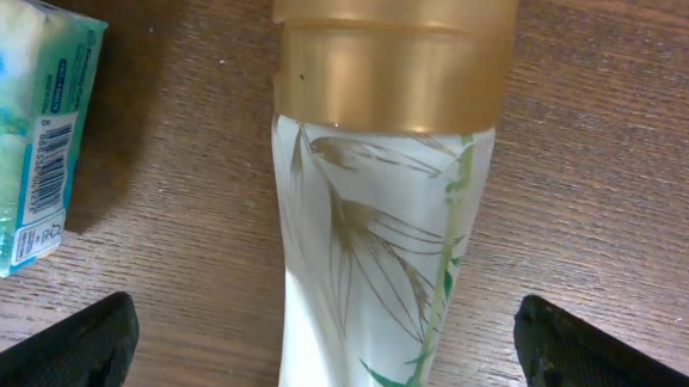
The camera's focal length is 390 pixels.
Operator: What advance is still needed to bring the fingertips level with the gold cap? In centimeters, please.
Robot: approximately 1.6 centimeters
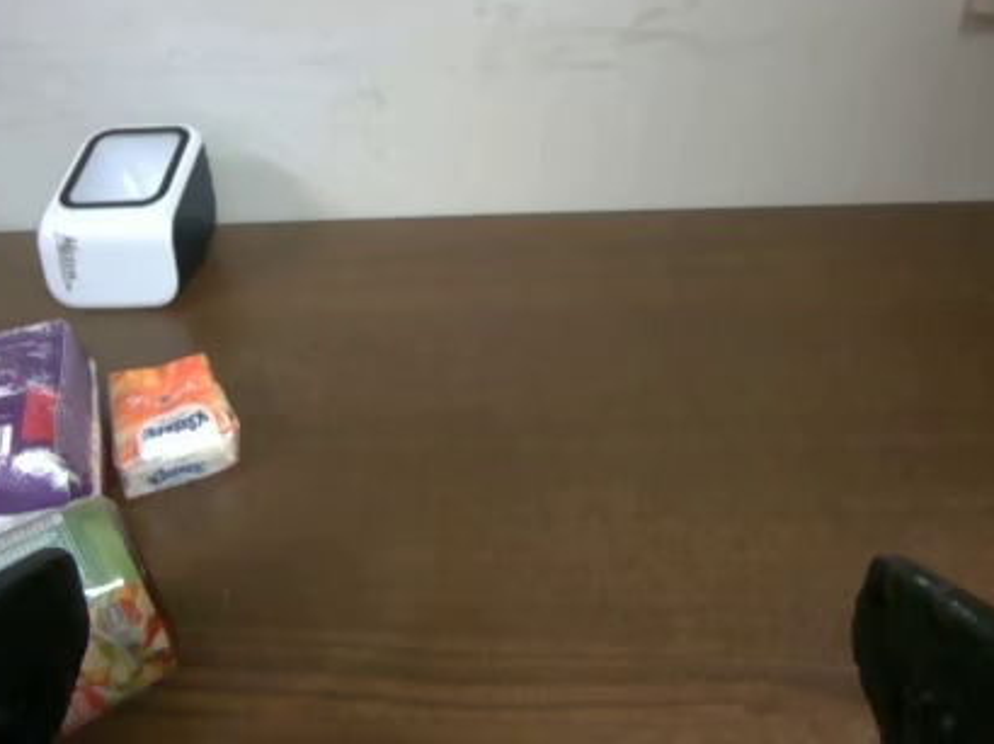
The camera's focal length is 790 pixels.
Operator: What advance is still needed to bring the fingertips level with the orange pack? In centimeters, please.
Robot: approximately 24.1 centimeters
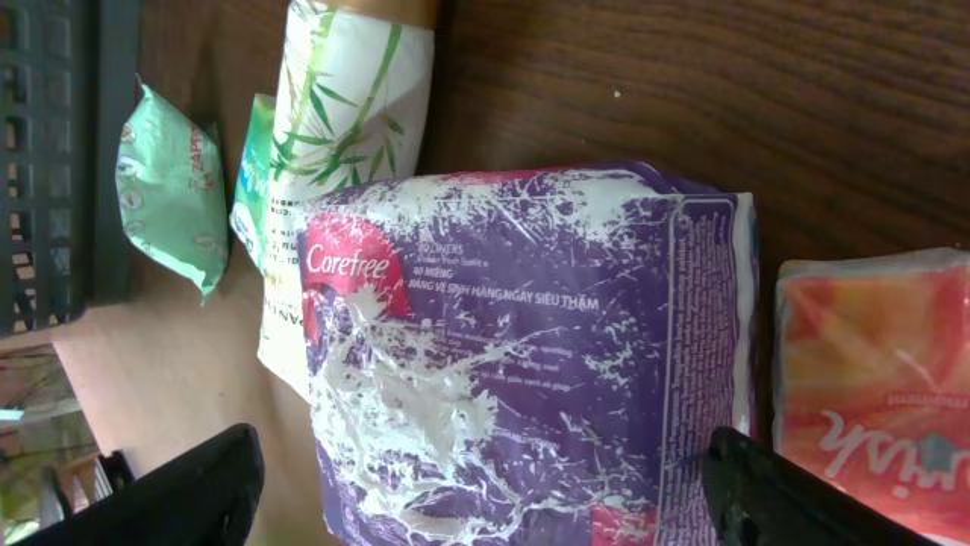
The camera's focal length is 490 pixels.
Operator: What advance is still needed to bring the fingertips level with the orange pack? In centimeters, please.
Robot: approximately 0.7 centimeters
